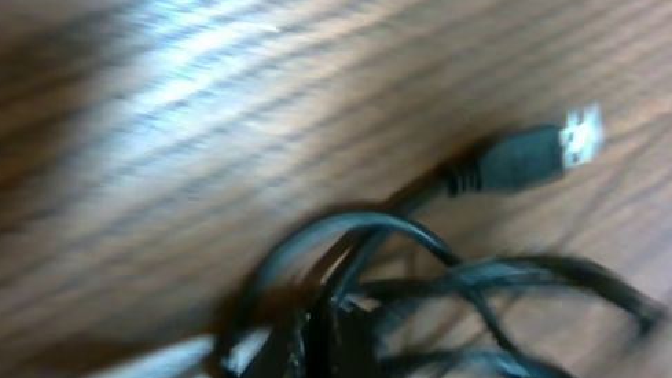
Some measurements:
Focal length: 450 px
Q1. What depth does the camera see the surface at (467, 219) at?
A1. 13.2 cm.

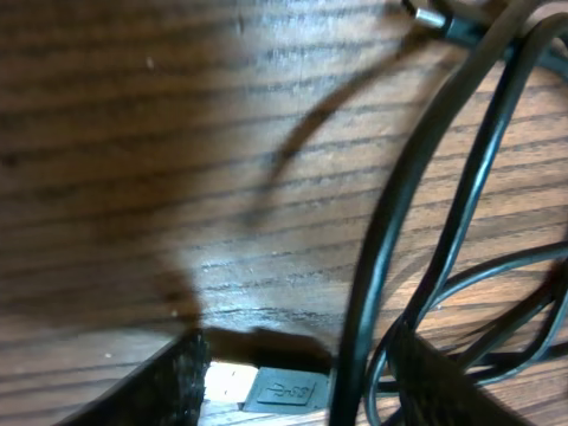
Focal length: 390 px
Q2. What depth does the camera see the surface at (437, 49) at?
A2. 8.7 cm.

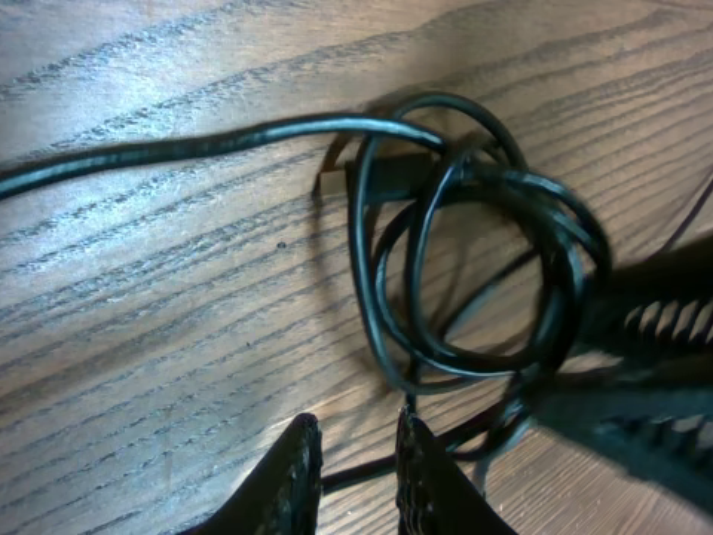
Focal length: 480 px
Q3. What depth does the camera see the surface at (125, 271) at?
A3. 10.2 cm.

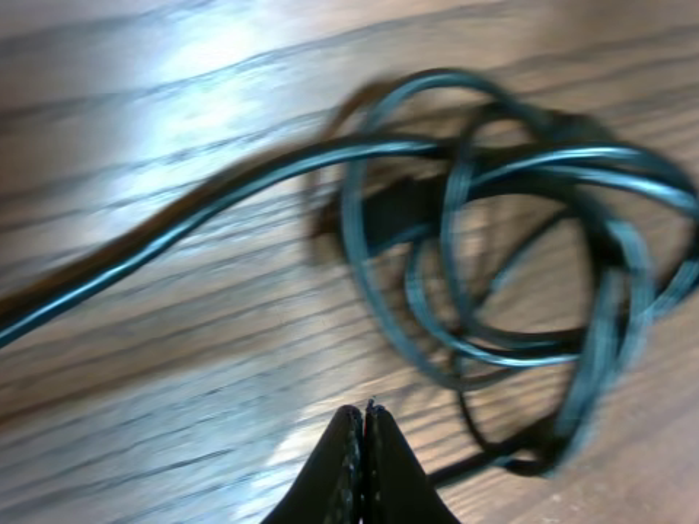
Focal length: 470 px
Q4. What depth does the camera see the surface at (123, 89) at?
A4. 8.3 cm.

